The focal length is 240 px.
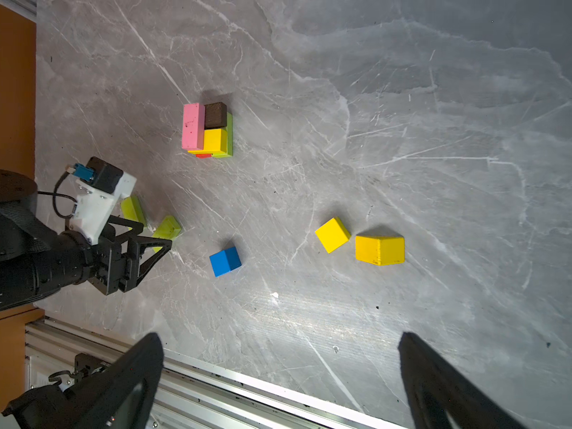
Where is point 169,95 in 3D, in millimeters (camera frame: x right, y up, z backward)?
(-203, 194, -410)

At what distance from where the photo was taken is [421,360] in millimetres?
82

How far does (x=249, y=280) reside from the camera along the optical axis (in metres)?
0.363

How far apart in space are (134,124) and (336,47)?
377 mm

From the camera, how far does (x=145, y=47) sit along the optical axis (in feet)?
1.403

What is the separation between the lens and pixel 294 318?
1.112 feet

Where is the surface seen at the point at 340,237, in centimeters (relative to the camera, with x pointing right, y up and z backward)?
(6.3, -2.5, -28.5)

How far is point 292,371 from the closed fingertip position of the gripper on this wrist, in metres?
0.293

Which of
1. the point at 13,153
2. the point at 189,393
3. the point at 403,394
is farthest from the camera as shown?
the point at 13,153

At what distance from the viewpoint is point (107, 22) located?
0.462m

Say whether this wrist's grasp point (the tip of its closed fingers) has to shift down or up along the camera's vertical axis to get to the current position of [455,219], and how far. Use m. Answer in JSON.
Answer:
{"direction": "up", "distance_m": 0.043}

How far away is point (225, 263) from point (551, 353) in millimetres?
365

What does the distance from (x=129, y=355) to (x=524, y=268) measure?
340mm

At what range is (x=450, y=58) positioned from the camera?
0.268 meters

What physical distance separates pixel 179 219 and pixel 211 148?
0.138 metres

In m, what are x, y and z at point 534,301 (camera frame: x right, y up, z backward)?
(0.249, -0.081, -0.250)

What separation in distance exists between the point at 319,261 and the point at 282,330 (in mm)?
110

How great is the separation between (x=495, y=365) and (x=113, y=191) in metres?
0.464

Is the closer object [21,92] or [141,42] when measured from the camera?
[141,42]

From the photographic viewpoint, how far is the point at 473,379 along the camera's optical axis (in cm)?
27.0

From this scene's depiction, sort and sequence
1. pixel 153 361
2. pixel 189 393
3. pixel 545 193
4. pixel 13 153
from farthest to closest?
pixel 13 153 → pixel 189 393 → pixel 545 193 → pixel 153 361

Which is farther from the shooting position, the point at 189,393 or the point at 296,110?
the point at 189,393

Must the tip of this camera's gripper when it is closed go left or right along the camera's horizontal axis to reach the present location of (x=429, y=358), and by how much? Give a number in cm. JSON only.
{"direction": "right", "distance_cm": 4.9}

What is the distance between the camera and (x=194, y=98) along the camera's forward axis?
0.391m

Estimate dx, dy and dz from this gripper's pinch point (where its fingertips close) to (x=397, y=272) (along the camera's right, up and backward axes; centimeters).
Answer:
(13.6, -1.6, -19.7)

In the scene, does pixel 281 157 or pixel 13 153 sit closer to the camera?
pixel 281 157

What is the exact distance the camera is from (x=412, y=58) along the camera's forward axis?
0.919 feet
